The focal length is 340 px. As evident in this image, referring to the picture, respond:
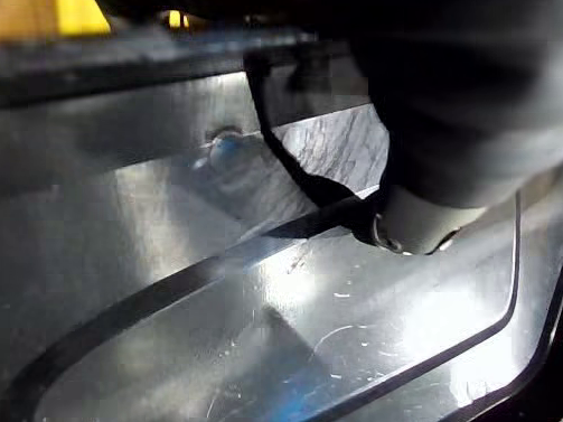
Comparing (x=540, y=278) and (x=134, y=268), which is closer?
(x=134, y=268)

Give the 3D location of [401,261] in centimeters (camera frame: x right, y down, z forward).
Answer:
(5.0, 2.1, 14.6)

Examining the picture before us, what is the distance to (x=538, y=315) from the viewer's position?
224 mm

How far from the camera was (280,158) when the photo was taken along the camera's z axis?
0.349 ft

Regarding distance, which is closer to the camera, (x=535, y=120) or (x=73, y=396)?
(x=535, y=120)

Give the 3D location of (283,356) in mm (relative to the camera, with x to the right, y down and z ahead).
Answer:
(1, 58, 136)

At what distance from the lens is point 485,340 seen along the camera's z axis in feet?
0.66

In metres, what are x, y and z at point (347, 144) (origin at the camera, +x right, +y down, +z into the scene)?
(0.020, -0.020, 0.106)

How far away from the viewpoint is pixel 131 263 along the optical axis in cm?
10.8

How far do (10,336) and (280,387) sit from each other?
0.10 metres

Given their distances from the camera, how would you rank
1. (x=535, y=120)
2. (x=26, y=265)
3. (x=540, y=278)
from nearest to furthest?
(x=535, y=120) → (x=26, y=265) → (x=540, y=278)

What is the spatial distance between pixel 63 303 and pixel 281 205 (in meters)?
0.08

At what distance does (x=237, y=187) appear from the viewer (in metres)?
0.11

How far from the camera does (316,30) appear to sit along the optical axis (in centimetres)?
7.6

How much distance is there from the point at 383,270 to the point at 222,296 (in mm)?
69

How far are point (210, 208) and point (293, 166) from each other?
0.03 meters

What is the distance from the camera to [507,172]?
7.3cm

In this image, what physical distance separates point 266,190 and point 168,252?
3.8 centimetres

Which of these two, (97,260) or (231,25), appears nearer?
(231,25)

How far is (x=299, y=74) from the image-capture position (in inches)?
3.72

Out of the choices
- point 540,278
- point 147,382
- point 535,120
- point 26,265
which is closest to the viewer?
point 535,120

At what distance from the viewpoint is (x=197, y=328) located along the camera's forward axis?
123mm

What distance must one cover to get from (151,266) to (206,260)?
18mm
